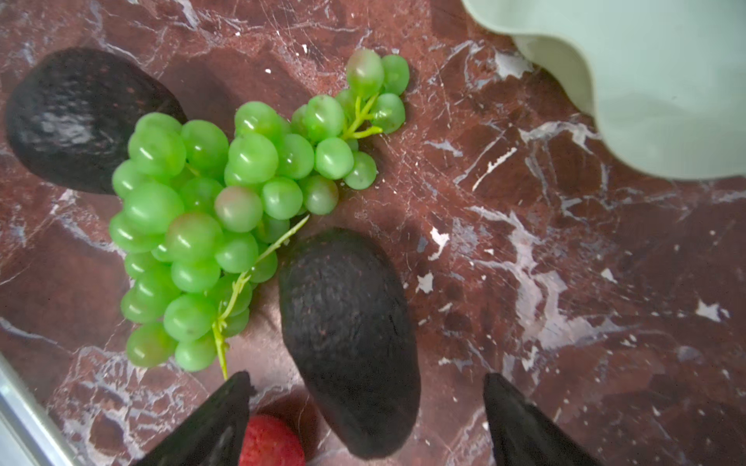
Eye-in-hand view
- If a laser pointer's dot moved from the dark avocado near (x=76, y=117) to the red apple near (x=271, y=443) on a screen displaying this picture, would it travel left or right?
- Right.
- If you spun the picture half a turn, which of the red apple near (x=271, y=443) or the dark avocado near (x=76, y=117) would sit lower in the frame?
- The dark avocado.
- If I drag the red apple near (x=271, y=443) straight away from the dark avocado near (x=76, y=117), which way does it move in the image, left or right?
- Right.
